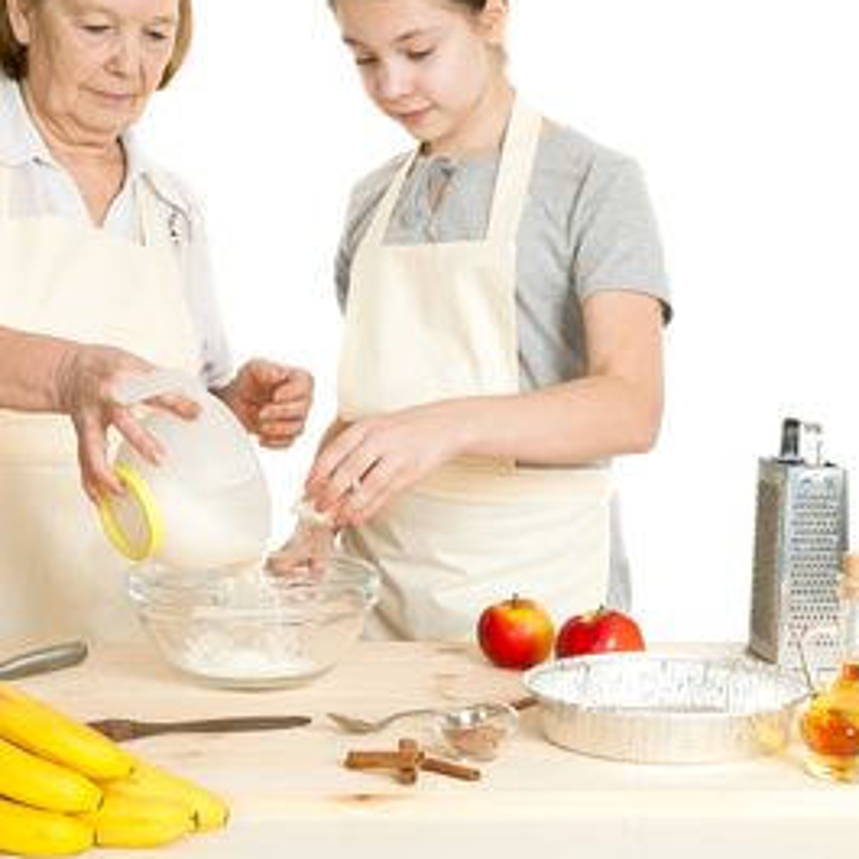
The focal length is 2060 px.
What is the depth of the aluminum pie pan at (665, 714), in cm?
198.0
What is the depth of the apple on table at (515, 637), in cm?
229.9
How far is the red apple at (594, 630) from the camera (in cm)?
223.2
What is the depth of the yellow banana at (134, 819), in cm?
172.5
